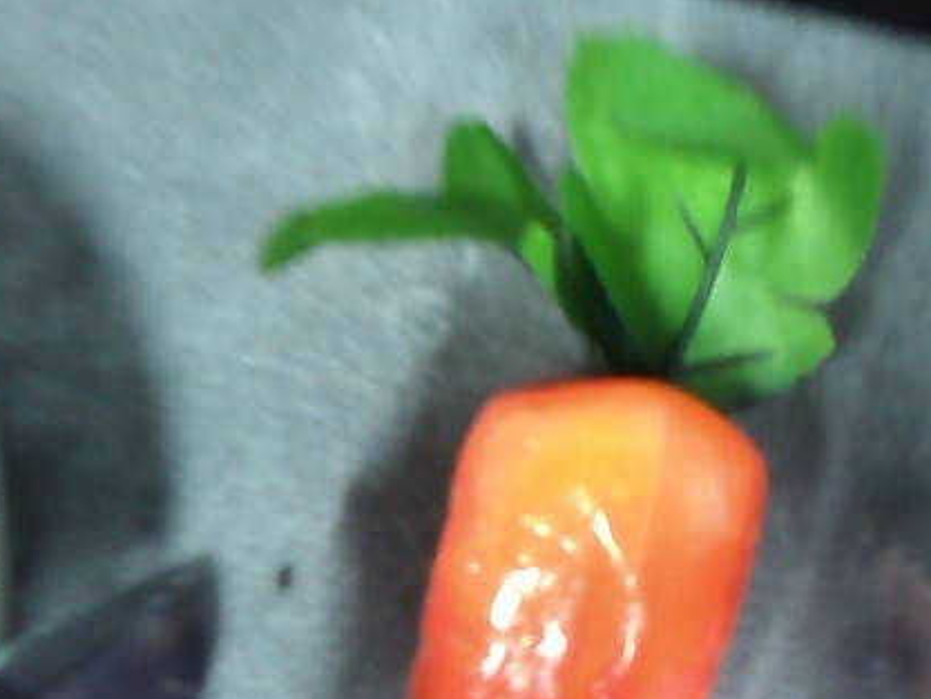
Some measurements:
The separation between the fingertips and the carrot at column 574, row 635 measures 0.022m.
